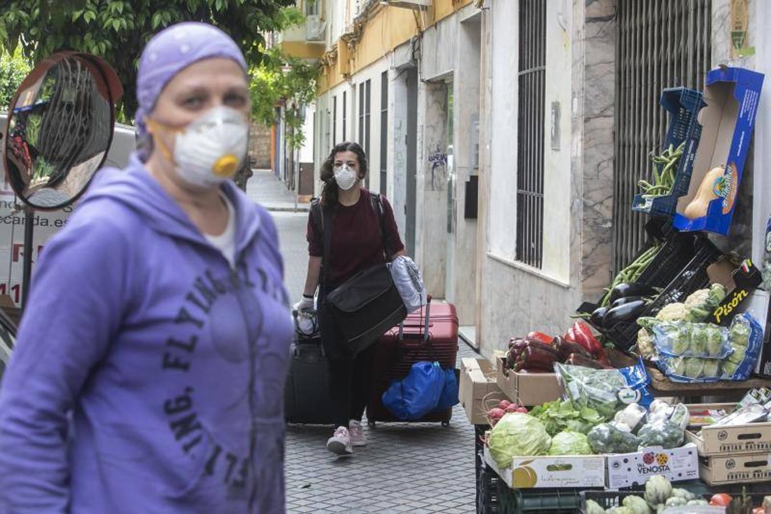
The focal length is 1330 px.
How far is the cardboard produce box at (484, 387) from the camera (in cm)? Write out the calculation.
Edge pixels: (463, 357), (486, 424)
Real size ≈ 33.8 cm
Size in the image = sqrt((486 - 463)^2 + (424 - 357)^2) = 71 px
Distance = focal length * real size / size in the image = 1330 * 33.8 / 71 = 633.2 cm
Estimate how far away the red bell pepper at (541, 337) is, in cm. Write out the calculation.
Edge pixels: (528, 333), (552, 342)
Real size ≈ 12.5 cm
Size in the image = sqrt((552 - 528)^2 + (342 - 333)^2) = 26 px
Distance = focal length * real size / size in the image = 1330 * 12.5 / 26 = 639.4 cm
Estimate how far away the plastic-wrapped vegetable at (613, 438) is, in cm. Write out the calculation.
Edge pixels: (587, 441), (638, 440)
Real size ≈ 19.6 cm
Size in the image = sqrt((638 - 587)^2 + (441 - 440)^2) = 51 px
Distance = focal length * real size / size in the image = 1330 * 19.6 / 51 = 511.1 cm
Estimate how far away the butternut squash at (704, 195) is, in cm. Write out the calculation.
Edge pixels: (723, 166), (690, 219)
Real size ≈ 27.6 cm
Size in the image = sqrt((723 - 690)^2 + (219 - 166)^2) = 62 px
Distance = focal length * real size / size in the image = 1330 * 27.6 / 62 = 592.1 cm
